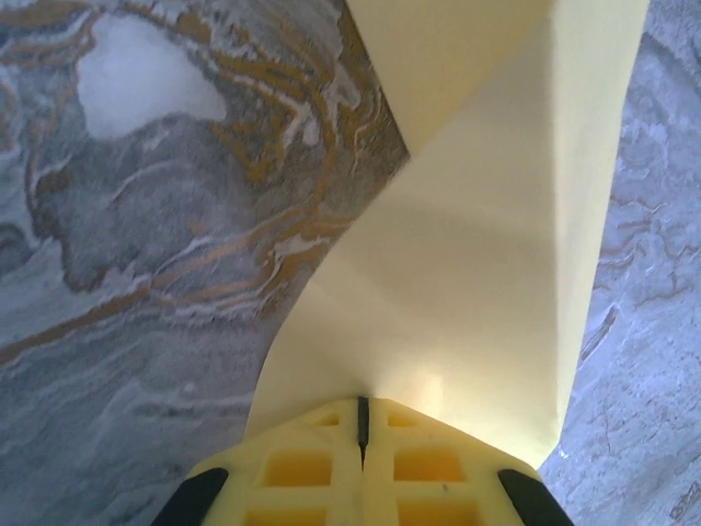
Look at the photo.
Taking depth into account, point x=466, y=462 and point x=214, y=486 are 3.7 cm apart.
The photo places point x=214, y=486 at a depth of 5.9 cm.
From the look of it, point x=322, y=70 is 8.3 cm from the camera.
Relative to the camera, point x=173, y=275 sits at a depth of 7.3 cm.
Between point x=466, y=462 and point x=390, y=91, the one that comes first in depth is point x=466, y=462.
